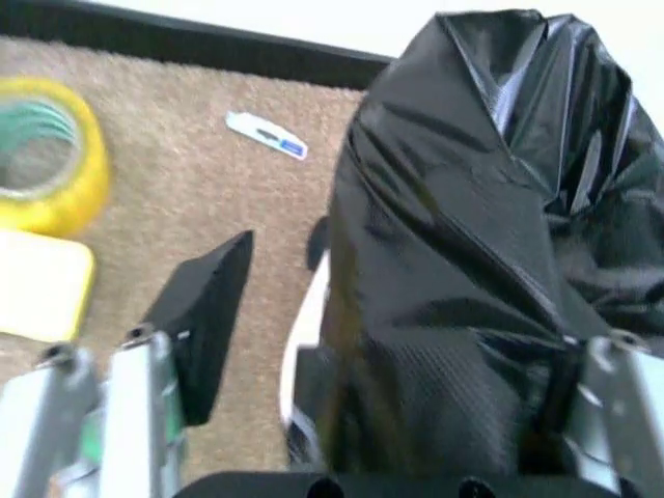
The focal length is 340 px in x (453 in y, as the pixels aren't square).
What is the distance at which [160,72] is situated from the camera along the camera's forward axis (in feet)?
1.406

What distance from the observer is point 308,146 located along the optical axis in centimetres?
46.3

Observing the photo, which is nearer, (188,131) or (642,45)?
(188,131)

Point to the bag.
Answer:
(467, 239)

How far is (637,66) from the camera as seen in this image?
566 mm

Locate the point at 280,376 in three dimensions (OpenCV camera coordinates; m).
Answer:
(-0.054, 0.102, 0.371)

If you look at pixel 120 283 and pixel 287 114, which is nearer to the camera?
pixel 120 283

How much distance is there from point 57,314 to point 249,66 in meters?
0.313

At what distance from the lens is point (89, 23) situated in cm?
38.5

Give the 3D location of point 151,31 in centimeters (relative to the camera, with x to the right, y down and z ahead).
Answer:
(-21.5, -20.1, 40.5)

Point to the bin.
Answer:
(304, 334)

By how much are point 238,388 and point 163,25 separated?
1.093 feet

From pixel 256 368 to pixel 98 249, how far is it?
0.192 meters

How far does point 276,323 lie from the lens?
38.6 cm

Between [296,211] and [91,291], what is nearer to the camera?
[91,291]

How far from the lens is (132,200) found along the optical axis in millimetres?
376

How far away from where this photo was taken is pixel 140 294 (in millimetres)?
353

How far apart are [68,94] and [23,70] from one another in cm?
8.7

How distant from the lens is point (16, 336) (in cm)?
30.7
